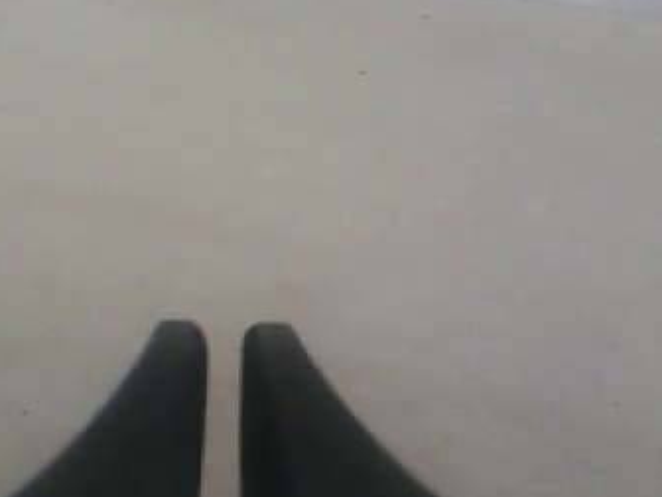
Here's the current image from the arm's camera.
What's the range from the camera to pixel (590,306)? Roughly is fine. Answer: 42 centimeters
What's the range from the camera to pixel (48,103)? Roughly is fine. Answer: 48 centimeters
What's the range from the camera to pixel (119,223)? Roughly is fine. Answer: 42 centimeters
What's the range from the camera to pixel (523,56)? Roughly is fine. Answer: 60 centimeters
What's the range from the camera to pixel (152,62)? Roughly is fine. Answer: 53 centimeters
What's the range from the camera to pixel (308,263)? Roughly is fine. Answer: 42 centimeters
